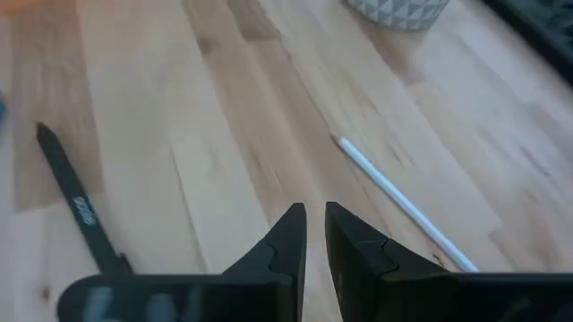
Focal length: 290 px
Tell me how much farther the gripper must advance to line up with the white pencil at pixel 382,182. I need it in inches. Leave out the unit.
4.0

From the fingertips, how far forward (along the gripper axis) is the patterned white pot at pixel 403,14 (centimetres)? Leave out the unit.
24.7

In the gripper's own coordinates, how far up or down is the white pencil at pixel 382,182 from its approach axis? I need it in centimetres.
down: 3.4

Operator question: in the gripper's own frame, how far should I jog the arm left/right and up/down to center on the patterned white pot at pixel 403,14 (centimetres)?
right: 11.2, then up: 9.5

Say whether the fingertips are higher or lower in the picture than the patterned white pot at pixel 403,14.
lower

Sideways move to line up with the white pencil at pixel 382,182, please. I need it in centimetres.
right: 6.0

